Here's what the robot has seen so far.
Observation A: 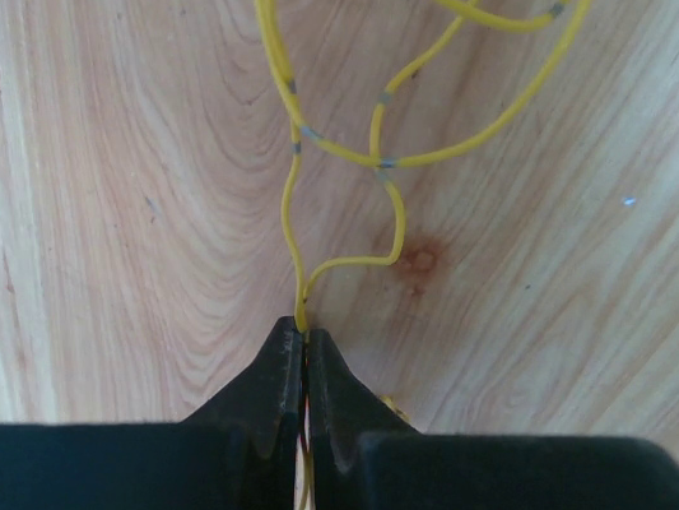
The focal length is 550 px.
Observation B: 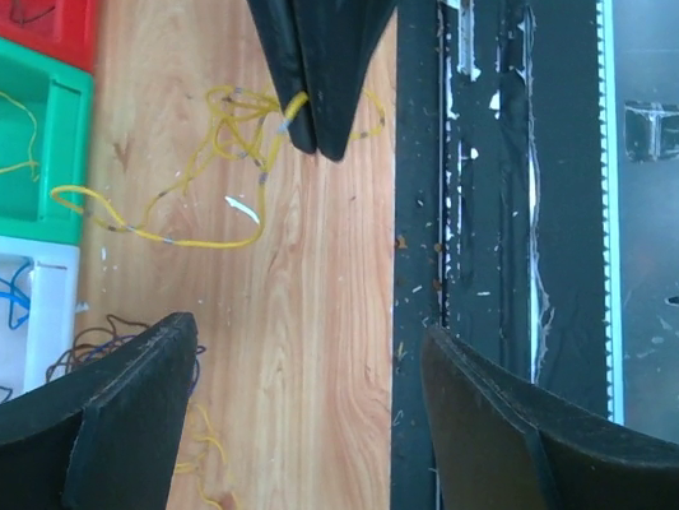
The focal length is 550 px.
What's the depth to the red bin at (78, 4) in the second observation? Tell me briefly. 0.371m or so.
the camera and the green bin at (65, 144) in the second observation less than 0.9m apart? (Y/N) Y
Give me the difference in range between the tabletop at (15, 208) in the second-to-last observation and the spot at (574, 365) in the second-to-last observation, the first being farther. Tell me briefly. Estimated 0.049m.
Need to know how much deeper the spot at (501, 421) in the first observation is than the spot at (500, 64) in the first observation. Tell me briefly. Estimated 0.039m.
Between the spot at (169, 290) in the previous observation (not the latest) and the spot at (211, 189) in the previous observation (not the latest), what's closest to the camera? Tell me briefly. The spot at (211, 189) in the previous observation (not the latest) is closest.
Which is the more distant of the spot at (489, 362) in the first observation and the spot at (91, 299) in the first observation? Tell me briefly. Farther: the spot at (91, 299) in the first observation
